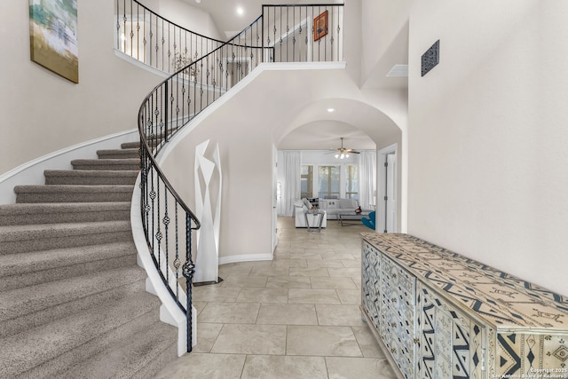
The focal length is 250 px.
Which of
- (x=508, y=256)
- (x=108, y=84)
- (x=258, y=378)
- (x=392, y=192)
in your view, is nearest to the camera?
(x=508, y=256)

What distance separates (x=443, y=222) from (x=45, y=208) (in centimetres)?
345

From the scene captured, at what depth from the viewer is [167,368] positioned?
6.01 ft

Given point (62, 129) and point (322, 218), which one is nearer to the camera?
point (62, 129)

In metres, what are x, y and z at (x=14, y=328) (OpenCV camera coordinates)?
(-1.63, 0.84, 1.52)

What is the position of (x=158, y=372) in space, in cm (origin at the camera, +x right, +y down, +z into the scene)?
(-90, 131, 179)

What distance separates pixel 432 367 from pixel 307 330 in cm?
128

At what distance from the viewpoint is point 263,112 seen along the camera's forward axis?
175 inches

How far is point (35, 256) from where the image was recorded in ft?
6.24

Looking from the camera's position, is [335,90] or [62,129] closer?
[62,129]

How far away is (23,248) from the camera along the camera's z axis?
2.01m

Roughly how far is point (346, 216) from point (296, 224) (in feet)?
9.00

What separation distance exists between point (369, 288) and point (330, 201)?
8.01 metres

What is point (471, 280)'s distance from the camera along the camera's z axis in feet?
3.97

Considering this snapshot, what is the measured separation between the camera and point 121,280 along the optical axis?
6.72ft

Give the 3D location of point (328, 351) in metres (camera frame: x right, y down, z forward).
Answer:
(0.37, 1.33, 2.05)

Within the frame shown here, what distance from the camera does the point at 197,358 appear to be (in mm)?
1959

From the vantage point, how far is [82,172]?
9.93ft

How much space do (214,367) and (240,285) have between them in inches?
60.8

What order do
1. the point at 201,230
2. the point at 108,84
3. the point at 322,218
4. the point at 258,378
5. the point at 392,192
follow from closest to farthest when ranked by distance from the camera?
the point at 258,378 → the point at 201,230 → the point at 108,84 → the point at 392,192 → the point at 322,218

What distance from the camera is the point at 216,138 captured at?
13.7 feet

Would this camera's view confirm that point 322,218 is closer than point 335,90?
No

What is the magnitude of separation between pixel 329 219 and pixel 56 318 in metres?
9.21
